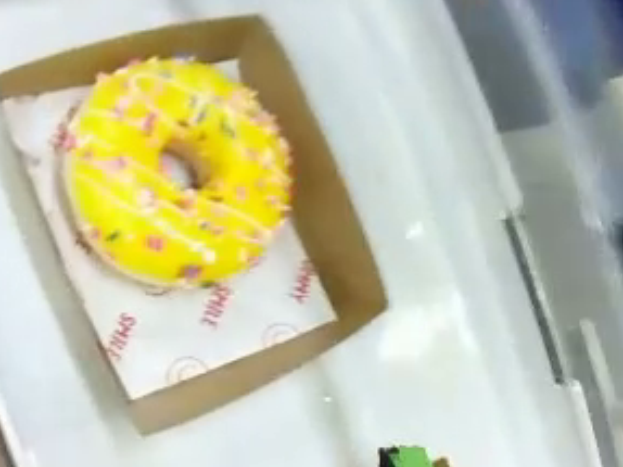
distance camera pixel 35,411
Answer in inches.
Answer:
Roughly 11.0in.
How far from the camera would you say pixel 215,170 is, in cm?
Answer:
Maybe 30.7cm.
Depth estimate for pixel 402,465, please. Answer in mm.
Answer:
I'd say 127mm.
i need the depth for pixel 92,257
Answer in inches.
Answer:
Around 12.0in.
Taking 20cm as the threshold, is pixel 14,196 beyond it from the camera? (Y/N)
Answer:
Y.
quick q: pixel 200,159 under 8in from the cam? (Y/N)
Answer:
N.
